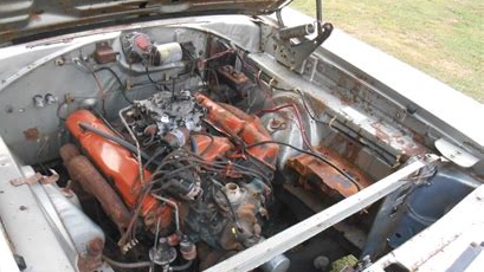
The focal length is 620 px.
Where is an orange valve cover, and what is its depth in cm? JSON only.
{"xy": [117, 166], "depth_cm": 180.5}
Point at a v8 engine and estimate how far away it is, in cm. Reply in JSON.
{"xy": [182, 175], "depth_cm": 174.4}
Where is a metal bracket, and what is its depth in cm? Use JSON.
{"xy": [264, 252], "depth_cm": 143.4}
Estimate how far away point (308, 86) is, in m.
2.214
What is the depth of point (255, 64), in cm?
234.0
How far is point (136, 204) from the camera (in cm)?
173.4
